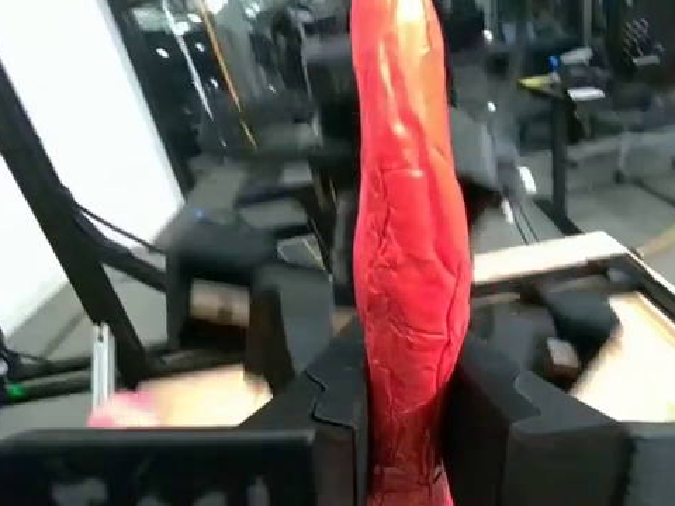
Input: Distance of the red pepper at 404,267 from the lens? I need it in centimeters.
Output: Approximately 7.4 cm
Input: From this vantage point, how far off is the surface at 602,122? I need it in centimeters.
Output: Approximately 319.0 cm
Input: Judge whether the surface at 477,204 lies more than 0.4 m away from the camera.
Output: Nope
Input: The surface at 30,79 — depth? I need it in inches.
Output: Approximately 106.4 in
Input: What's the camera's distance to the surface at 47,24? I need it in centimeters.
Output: Approximately 278.4 cm
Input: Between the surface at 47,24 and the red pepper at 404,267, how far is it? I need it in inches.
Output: Approximately 137.9 in
